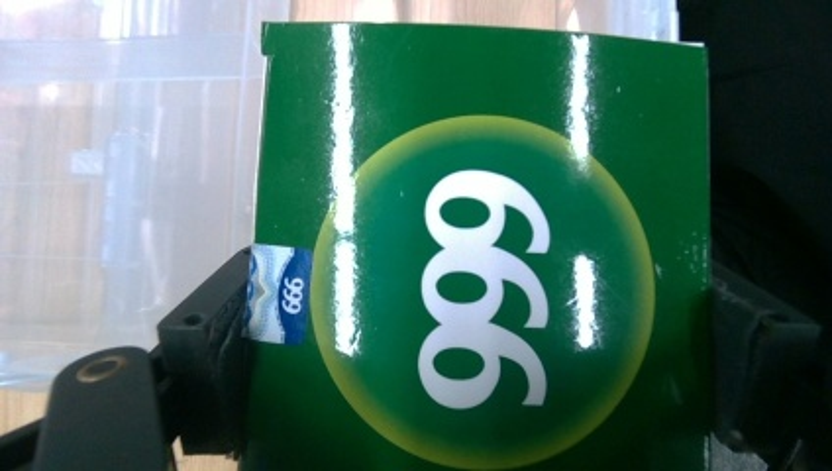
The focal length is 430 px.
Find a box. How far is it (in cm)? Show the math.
Position in the image: (481, 265)
Edges: (256, 246), (708, 248)
Apparent size = √((708 - 256)² + (248 - 246)²) = 452 px
Actual size ≈ 7.8 cm
Distance from the camera = focal length × actual size / apparent size = 430 × 7.8 / 452 = 7.4 cm
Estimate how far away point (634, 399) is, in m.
0.072
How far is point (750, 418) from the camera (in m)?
0.066
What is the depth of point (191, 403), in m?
0.067
